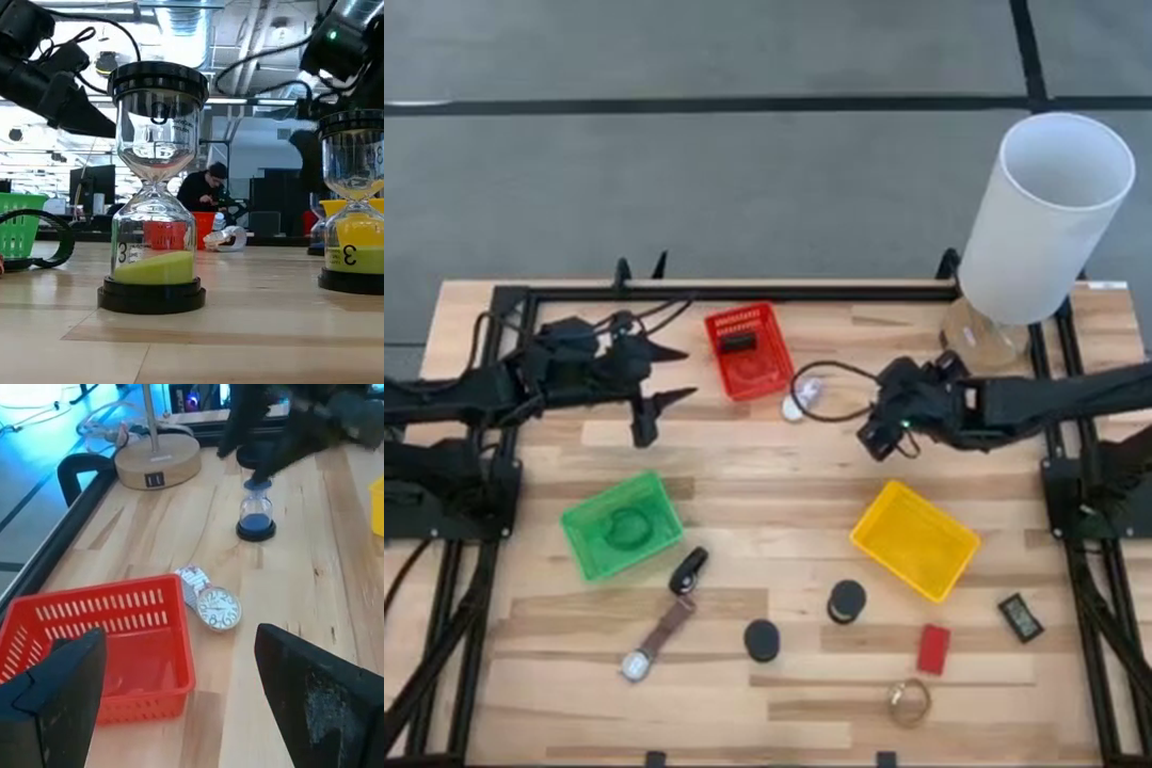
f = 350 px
Distance from the claw tips to the small dark-capped hourglass seen at (255, 511) is estimated at 31 centimetres.
